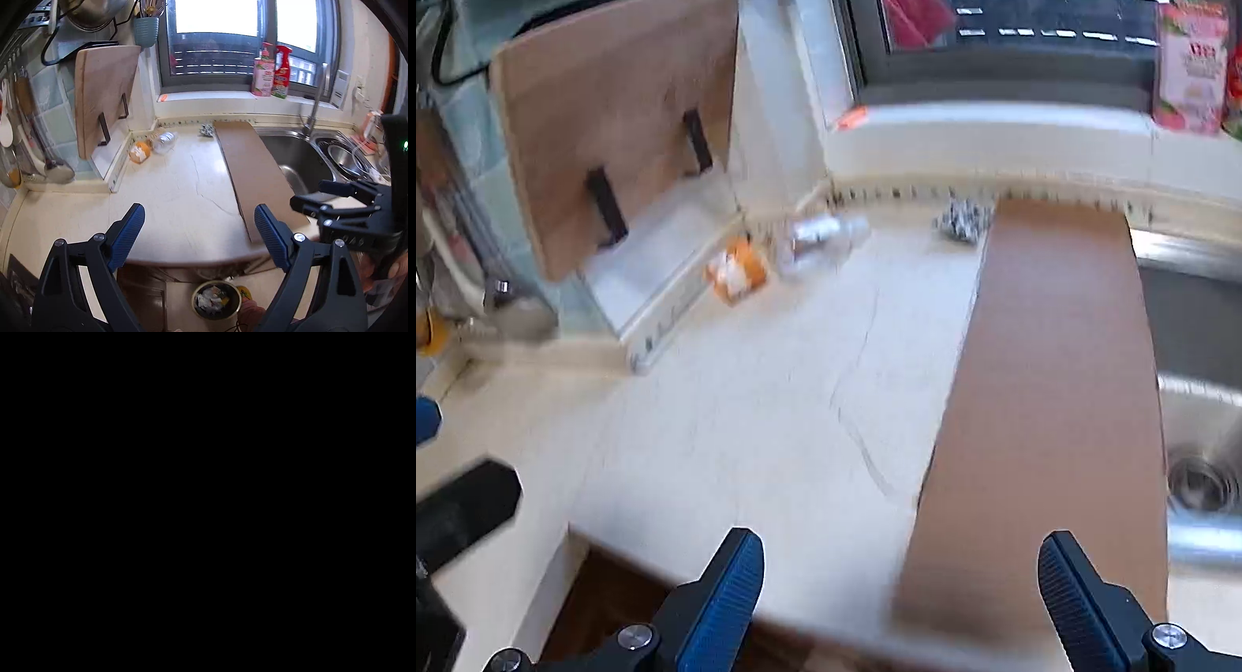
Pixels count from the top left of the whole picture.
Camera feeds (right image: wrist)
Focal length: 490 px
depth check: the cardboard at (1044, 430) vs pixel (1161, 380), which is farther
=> pixel (1161, 380)
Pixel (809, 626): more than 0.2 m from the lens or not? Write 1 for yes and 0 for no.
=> 1
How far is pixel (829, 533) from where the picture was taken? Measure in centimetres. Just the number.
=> 33
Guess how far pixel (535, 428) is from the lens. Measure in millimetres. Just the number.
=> 529
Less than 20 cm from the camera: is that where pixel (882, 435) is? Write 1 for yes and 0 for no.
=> 0
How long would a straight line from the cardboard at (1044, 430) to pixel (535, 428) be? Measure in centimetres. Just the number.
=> 57
